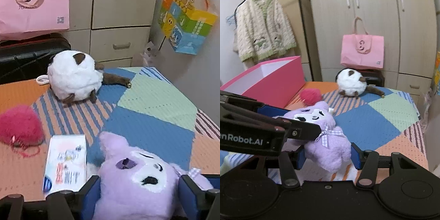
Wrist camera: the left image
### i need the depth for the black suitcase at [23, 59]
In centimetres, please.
81.2 cm.

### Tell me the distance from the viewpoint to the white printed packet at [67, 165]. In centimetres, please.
23.5 cm.

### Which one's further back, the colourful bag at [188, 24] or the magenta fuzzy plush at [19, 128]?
The colourful bag.

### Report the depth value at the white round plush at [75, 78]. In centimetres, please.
32.4 cm.

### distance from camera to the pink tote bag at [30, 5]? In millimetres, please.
795 mm.

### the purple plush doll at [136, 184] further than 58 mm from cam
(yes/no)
Yes.

